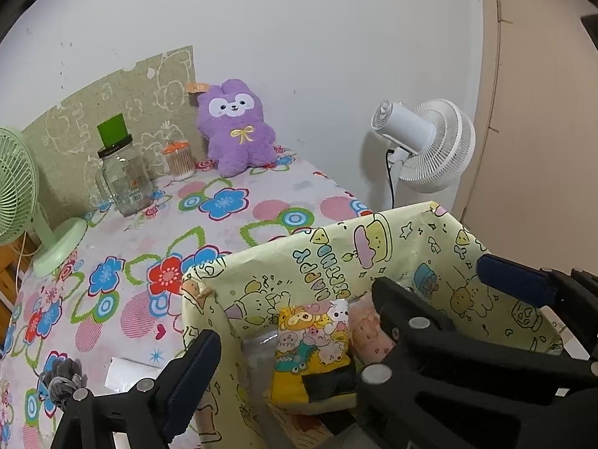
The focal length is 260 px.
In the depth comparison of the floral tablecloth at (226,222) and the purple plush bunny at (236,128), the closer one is the floral tablecloth.
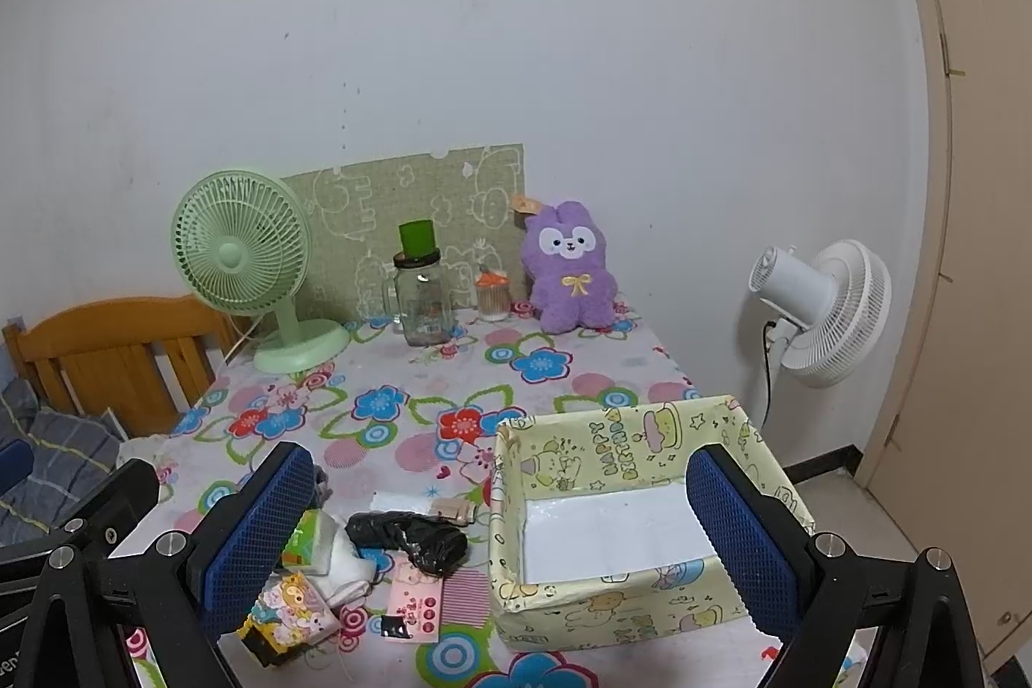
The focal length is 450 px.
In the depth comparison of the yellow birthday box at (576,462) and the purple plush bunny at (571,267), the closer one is the yellow birthday box.
